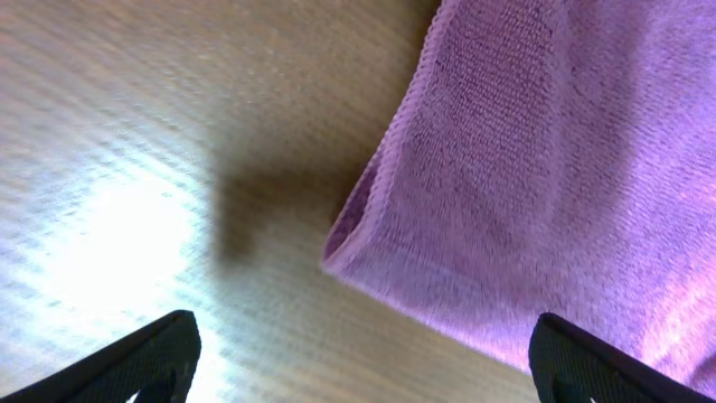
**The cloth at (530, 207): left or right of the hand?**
Right

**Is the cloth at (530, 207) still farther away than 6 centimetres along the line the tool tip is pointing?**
No

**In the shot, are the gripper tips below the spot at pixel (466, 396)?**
No

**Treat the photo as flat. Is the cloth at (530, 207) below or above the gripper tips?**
Above

